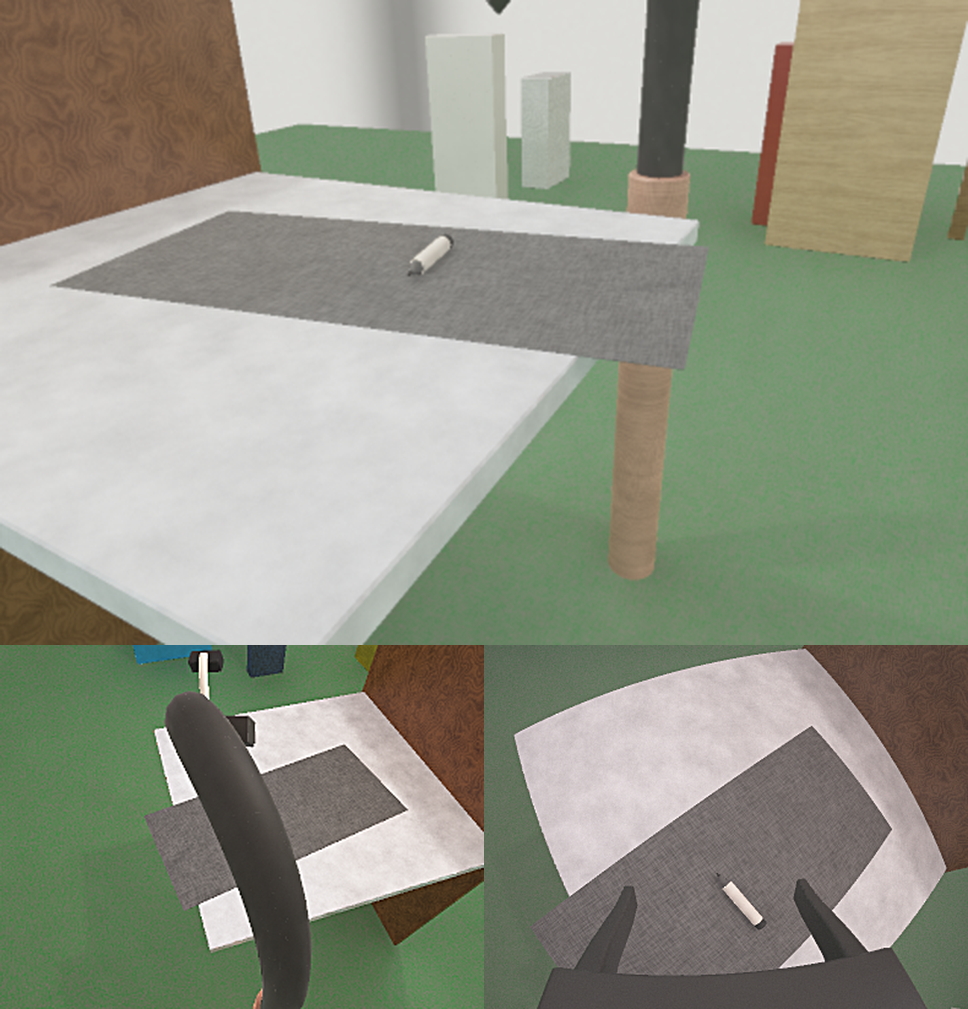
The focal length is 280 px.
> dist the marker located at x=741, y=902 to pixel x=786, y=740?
I get 0.336 m.
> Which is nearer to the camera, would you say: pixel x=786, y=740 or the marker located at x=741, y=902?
the marker located at x=741, y=902
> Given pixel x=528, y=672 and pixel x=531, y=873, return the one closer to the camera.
The nearer one is pixel x=531, y=873.
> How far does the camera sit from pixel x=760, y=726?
0.539 m or so.
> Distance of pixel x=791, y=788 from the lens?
Depth: 0.514 m.
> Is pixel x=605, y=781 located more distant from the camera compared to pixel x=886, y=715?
no
